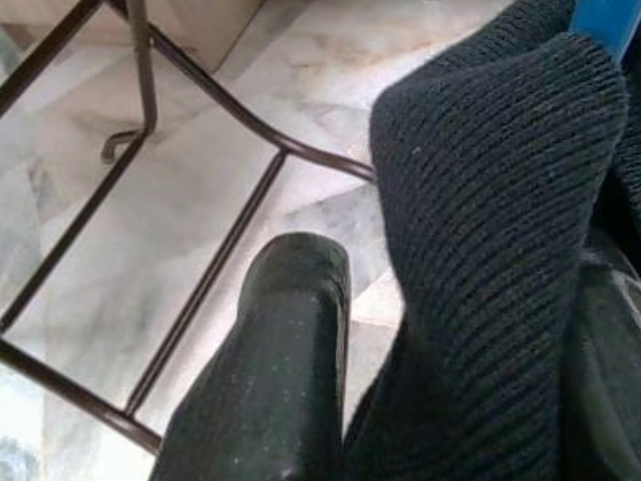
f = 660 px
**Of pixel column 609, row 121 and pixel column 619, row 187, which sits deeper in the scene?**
Pixel column 619, row 187.

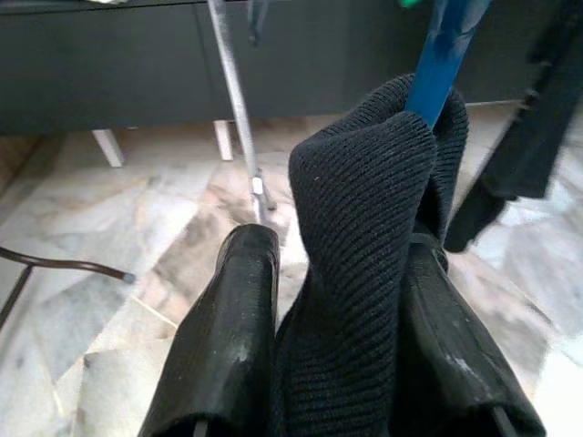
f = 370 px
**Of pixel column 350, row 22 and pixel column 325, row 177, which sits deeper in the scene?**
Pixel column 350, row 22.

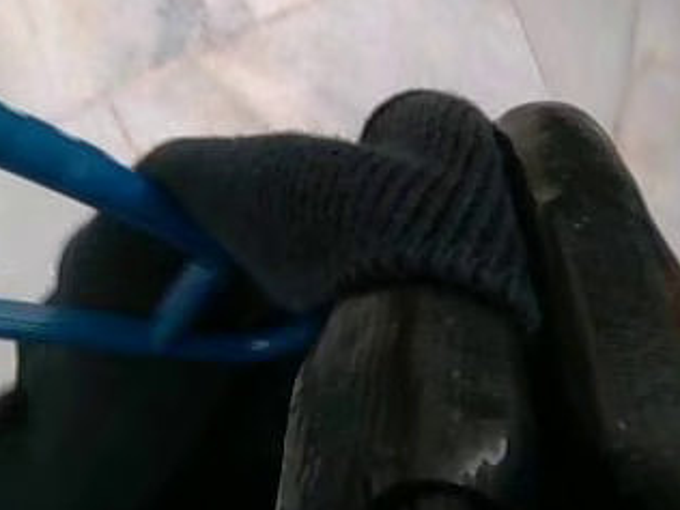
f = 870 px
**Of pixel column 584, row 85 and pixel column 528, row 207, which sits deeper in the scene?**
Pixel column 584, row 85.

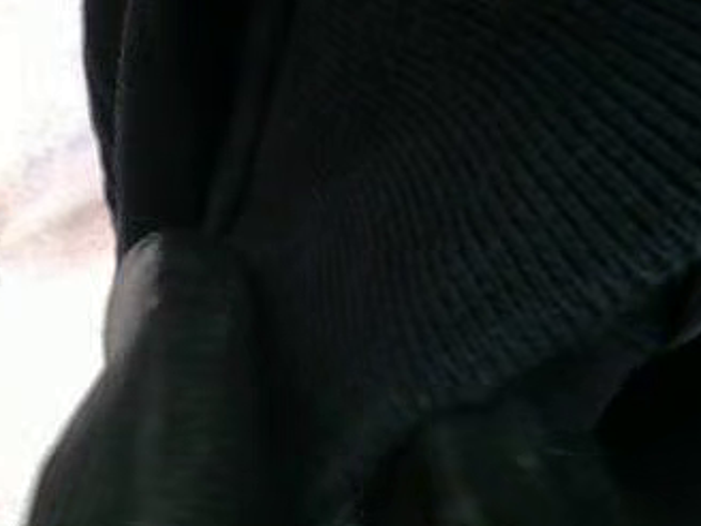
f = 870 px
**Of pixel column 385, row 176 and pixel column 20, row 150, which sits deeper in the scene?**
Pixel column 20, row 150.

